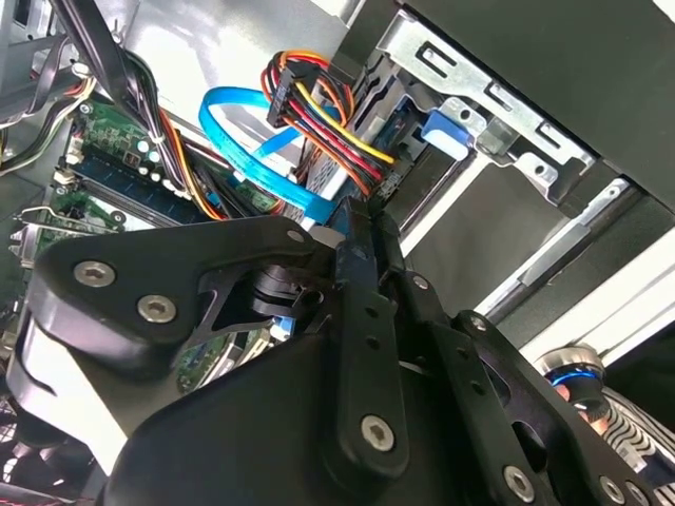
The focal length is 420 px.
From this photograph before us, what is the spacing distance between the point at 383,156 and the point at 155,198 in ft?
0.676

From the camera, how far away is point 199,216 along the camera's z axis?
0.310 m

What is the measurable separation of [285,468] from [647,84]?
140 mm

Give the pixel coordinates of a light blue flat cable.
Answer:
(252, 161)

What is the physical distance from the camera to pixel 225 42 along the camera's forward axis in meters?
0.275

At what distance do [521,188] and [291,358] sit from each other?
0.587ft

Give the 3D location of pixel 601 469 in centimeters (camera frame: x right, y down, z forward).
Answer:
(5.4, 4.5, 8.4)

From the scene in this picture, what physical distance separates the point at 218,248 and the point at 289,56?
0.097 meters

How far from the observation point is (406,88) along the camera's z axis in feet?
0.501

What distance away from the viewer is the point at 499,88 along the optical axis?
126 mm

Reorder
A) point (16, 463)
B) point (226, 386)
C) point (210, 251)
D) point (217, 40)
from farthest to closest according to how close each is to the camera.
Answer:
point (16, 463) > point (217, 40) > point (210, 251) > point (226, 386)

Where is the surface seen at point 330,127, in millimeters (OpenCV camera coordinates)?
(-2, -43, 147)

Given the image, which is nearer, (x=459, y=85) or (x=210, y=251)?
(x=210, y=251)

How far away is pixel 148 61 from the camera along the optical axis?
28.3cm

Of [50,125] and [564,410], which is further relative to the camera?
[50,125]

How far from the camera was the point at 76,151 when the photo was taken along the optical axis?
0.946 ft

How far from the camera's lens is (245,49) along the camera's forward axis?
10.91 inches

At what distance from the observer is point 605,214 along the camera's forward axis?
0.148m
